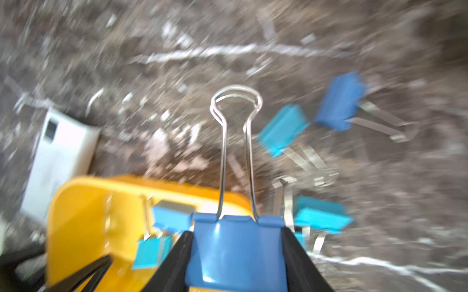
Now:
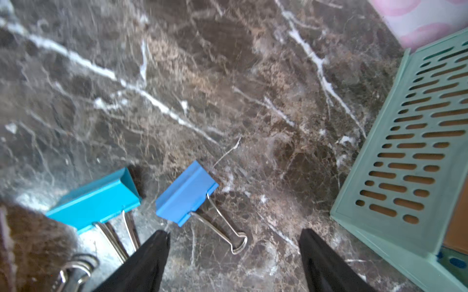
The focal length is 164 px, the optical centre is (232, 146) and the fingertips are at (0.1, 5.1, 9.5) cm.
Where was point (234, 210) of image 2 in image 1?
[389, 105]
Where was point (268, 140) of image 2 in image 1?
[399, 26]
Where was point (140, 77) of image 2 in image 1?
[265, 39]
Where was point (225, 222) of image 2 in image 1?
[384, 118]
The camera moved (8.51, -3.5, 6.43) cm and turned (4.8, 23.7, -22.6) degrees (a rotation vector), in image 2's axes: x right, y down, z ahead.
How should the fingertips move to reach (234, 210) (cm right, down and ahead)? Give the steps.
Same point in image 1: (389, 105)
Lens distortion: small
With the camera's turn undone = (389, 105) rotated by (-4.8, -23.7, 22.6) degrees = (293, 164)
Parallax in x = 293 - 234 = 59 px
Pixels from centre = 293 - 232 = 61 px
Depth = (focal length × move right - pixels from centre × move ahead) / parallax = (164 × 8.51 - 61 × 6.43) / 59 = (1395.64 - 392.23) / 59 = 1003.41 / 59 = 17.0 cm
Right of the camera ≈ 0.3 cm
Down from the camera ≈ 6.2 cm
From the fingertips = (right, down, depth) - fingertips = (0.3, 6.2, 17.0) - (0.1, 5.1, 9.5) = (0.2, 1.1, 7.5) cm
Between the fingers? no
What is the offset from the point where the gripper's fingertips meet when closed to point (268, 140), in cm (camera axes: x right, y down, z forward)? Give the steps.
Same point in image 1: (399, 26)
Lens distortion: small
With the camera's turn undone = (399, 26) rotated by (-4.8, -23.7, 22.6) degrees = (315, 114)
Parallax in x = 315 - 268 = 47 px
Pixels from centre = 315 - 232 = 83 px
Depth = (focal length × move right - pixels from centre × move ahead) / parallax = (164 × 8.51 - 83 × 6.43) / 47 = (1395.64 - 533.69) / 47 = 861.95 / 47 = 18.3 cm
Right of the camera = (x - centre x) × depth / focal length = (268 - 232) × 18.3 / 164 = 4.0 cm
Down from the camera = (y - centre y) × depth / focal length = (140 - 146) × 18.3 / 164 = -0.7 cm
From the fingertips = (right, down, depth) - fingertips = (4.0, -0.7, 18.3) - (0.1, 5.1, 9.5) = (3.9, -5.8, 8.8) cm
Between the fingers? no
